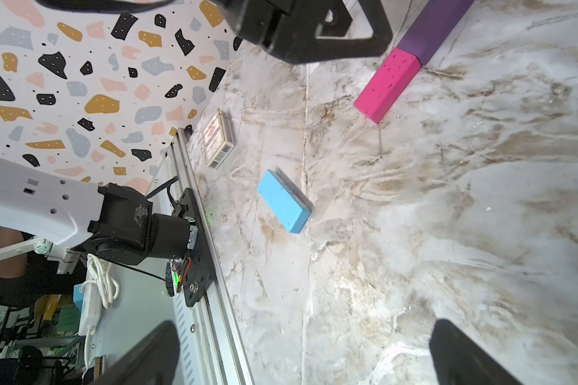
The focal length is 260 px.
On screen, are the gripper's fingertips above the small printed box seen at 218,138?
No.
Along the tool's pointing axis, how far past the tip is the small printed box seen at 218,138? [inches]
About 14.0 in, forward only.
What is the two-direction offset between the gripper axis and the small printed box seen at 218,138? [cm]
It's 14.9 cm left and 4.2 cm down in the gripper's frame.
